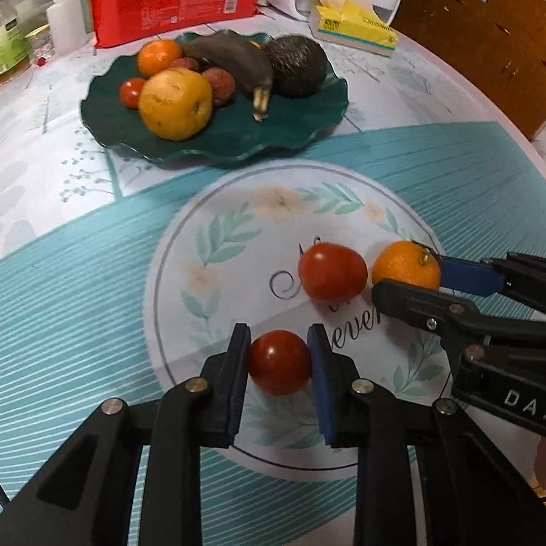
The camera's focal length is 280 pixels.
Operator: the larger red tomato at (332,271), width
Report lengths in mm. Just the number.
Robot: 37
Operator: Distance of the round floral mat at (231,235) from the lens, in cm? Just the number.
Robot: 16.3
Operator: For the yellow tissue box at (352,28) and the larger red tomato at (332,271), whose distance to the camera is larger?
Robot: yellow tissue box
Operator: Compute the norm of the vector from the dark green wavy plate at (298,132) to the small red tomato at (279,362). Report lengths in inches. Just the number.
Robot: 6.3
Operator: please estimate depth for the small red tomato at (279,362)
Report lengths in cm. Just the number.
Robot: 10.6
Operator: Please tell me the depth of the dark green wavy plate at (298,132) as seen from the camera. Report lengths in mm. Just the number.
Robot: 191
